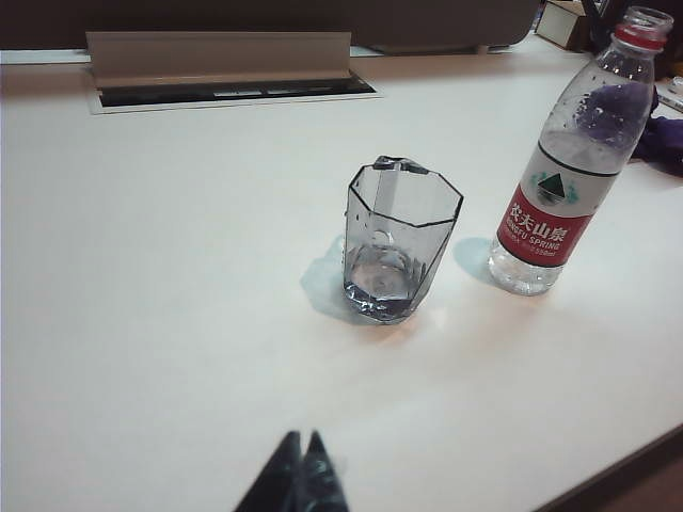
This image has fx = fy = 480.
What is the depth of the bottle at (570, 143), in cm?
34.7
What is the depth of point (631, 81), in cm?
31.6
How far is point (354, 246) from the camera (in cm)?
35.0
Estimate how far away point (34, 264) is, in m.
0.38
